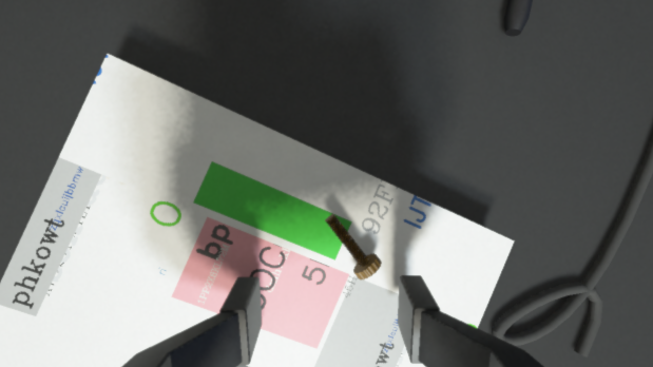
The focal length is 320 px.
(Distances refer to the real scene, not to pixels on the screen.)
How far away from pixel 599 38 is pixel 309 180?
0.578 feet

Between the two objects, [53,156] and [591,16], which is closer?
[53,156]

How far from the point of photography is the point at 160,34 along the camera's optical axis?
14.1cm

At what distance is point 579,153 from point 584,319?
92 mm

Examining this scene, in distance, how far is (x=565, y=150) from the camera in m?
0.174

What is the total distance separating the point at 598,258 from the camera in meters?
0.176

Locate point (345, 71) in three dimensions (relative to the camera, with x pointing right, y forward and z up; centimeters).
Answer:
(0.9, 15.4, 5.3)

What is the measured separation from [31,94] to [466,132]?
0.196 metres

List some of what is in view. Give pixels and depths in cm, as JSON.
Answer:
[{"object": "book", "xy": [209, 220], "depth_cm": 12.9}, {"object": "bolt", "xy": [364, 263], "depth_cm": 13.2}]

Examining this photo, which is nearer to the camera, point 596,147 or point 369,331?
point 369,331

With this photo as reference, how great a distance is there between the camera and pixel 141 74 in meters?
0.123

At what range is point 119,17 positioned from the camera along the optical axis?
0.453 feet

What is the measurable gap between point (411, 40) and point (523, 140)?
0.078 m

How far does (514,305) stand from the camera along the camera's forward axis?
0.567 feet

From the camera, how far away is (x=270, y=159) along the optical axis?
132mm

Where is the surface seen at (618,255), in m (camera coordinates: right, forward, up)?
(0.164, 0.182, -0.040)

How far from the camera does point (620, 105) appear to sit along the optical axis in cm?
17.8
